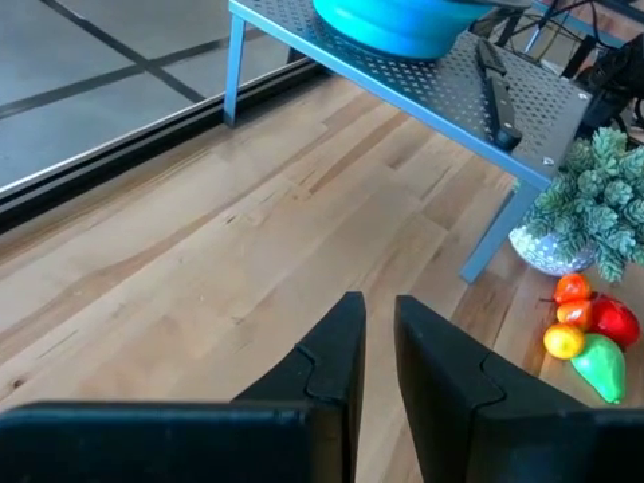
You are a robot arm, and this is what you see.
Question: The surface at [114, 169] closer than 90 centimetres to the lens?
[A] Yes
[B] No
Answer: A

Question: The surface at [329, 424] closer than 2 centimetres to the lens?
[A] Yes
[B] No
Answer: B

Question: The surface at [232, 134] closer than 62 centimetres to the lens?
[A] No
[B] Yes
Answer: B

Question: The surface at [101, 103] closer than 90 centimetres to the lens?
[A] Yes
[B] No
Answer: B

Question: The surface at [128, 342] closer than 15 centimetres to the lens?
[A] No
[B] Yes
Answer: A

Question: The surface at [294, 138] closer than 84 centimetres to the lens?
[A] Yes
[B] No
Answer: A

